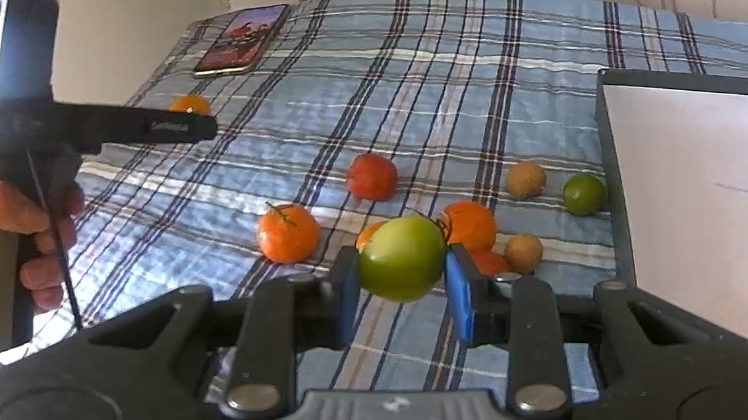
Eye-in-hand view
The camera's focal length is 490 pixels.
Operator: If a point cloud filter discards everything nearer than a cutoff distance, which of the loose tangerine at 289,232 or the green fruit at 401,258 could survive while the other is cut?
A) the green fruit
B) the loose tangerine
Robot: B)
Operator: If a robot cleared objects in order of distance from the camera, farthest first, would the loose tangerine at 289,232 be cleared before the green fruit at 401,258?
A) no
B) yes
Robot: B)
